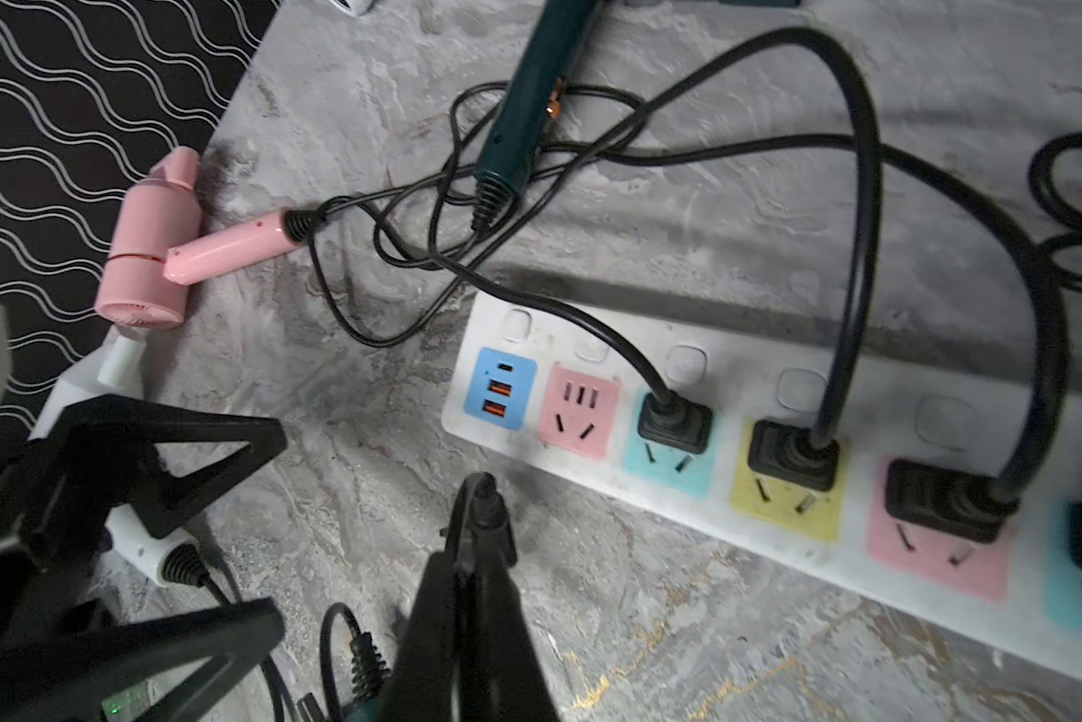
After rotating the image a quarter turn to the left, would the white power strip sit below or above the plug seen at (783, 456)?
below
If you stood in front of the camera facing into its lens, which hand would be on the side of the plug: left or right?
left
